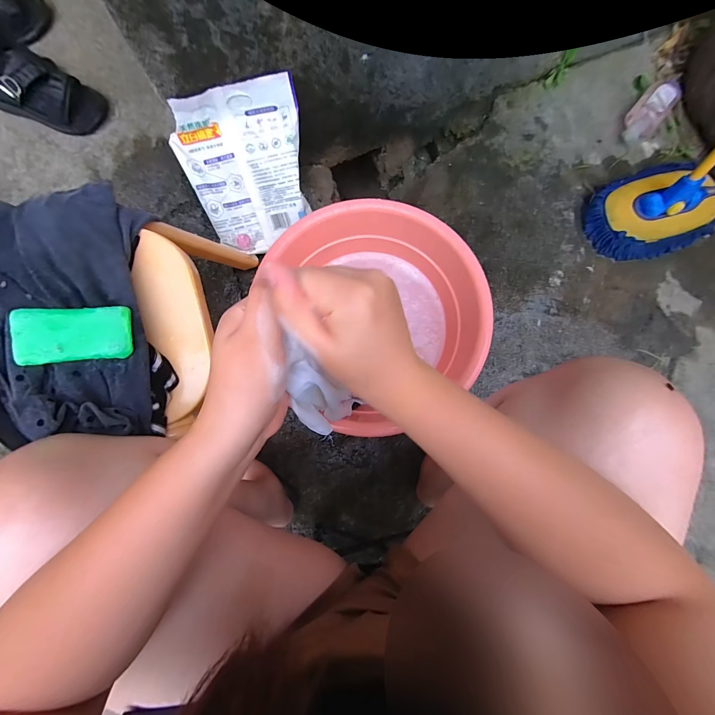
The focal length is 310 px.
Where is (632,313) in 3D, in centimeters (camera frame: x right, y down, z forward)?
(59.9, -9.7, 67.9)

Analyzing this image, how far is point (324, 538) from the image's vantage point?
0.64 m

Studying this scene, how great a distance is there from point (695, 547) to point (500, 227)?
75.6cm

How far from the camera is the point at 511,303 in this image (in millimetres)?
704

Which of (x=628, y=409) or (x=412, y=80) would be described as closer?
(x=628, y=409)

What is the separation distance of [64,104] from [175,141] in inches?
9.40

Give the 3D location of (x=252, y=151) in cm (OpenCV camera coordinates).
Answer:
(-19.8, -39.0, 58.7)

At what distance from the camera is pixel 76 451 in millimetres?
275

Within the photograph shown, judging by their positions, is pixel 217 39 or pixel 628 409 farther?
pixel 217 39

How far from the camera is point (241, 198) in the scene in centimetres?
64.4

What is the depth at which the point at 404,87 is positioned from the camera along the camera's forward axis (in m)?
0.63

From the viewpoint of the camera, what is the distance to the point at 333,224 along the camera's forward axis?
617 millimetres

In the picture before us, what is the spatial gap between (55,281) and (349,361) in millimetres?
368

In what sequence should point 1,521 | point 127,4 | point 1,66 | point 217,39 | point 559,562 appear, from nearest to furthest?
1. point 559,562
2. point 1,521
3. point 127,4
4. point 217,39
5. point 1,66

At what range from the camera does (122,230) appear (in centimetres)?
39.0

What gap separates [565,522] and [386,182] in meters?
0.92

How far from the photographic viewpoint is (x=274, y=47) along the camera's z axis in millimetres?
493

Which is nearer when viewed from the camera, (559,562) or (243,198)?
(559,562)

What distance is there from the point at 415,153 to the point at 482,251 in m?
0.33

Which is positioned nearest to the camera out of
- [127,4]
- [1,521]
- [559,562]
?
[559,562]

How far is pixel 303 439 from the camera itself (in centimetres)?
68.7

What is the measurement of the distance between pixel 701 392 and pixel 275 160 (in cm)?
96.6

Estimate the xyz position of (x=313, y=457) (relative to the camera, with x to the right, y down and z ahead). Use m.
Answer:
(-0.096, 0.219, 0.682)
